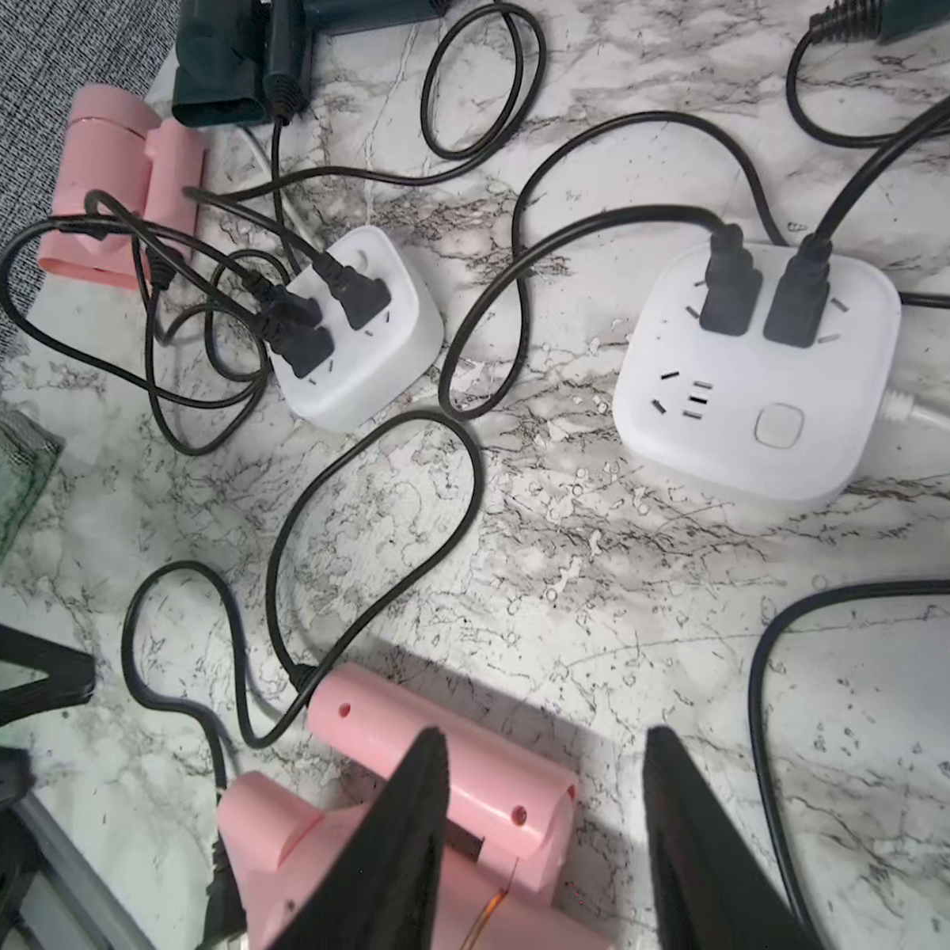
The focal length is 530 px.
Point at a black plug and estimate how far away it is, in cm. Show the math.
Pixel: (800, 298)
Edges: (786, 344), (818, 238)
Apparent size = √((818 − 786)² + (344 − 238)²) = 111 px
Physical size ≈ 4.0 cm
Depth = focal length × physical size / apparent size = 530 × 4.0 / 111 = 19.1 cm
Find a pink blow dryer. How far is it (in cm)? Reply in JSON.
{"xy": [511, 789], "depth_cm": 19.9}
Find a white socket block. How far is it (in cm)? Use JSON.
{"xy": [384, 354], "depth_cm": 28.8}
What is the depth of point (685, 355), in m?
0.223
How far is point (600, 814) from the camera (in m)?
0.215
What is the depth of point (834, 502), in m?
0.217
